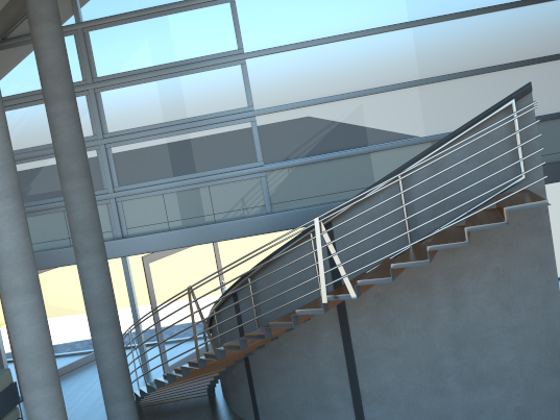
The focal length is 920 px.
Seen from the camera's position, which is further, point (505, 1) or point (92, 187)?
point (505, 1)

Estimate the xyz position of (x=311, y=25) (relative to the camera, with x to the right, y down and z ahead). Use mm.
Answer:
(467, -2839, 14458)

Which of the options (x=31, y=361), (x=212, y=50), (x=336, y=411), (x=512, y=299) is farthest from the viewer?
(x=212, y=50)

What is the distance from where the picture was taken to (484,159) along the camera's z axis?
30.6ft

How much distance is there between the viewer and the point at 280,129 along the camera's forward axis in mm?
14618

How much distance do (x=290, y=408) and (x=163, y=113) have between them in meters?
5.72

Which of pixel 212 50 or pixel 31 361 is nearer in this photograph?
pixel 31 361

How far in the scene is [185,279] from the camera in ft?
50.4

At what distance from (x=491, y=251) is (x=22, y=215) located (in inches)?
182

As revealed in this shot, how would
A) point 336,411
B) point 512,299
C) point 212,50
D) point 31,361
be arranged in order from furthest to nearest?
1. point 212,50
2. point 336,411
3. point 512,299
4. point 31,361

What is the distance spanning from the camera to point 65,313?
1597 centimetres

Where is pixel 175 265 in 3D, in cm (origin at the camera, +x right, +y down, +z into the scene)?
(-172, 91, 1515)

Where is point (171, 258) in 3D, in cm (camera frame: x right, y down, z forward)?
(-178, 80, 1506)

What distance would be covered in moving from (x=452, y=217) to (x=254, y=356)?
3.19 m

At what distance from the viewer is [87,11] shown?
14.5 metres

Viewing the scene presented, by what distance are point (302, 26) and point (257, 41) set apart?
74 centimetres

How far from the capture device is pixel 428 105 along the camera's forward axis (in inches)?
579

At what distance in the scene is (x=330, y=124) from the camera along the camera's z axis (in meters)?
14.6

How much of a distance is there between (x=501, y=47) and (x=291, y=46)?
10.5 feet

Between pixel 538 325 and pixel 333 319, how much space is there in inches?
83.0

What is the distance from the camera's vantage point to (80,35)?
47.6 feet

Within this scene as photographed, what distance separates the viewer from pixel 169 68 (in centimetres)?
1447

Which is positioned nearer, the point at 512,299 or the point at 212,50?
the point at 512,299
